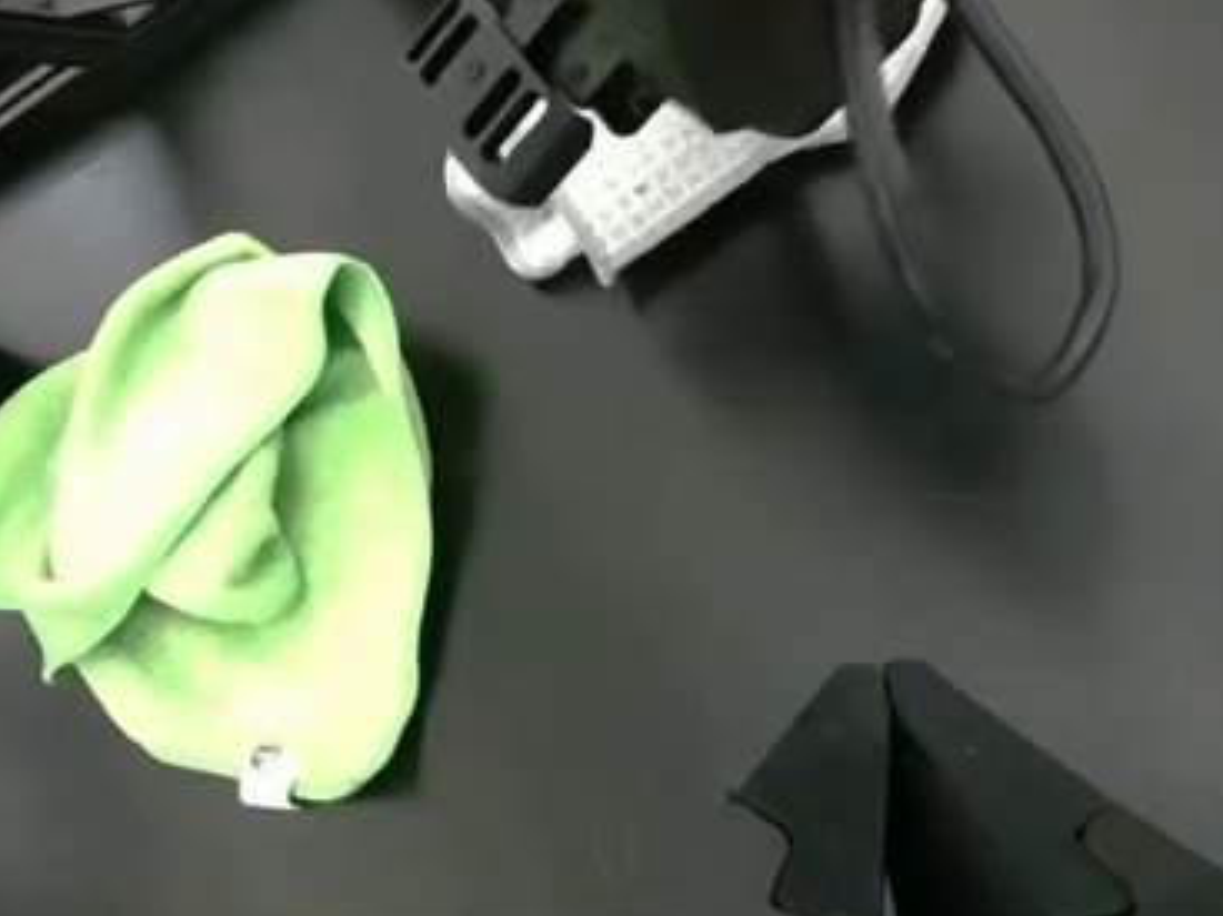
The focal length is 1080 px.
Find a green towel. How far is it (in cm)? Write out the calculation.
Location: (191, 517)
Edge pixels: (141, 742), (267, 252)
Apparent size = √((267 - 141)² + (742 - 252)²) = 506 px
Actual size ≈ 17.7 cm
Distance from the camera = focal length · actual size / apparent size = 1080 · 17.7 / 506 = 37.8 cm
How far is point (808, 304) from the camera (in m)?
0.351
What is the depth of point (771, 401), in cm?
34.5
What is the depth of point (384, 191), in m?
0.426
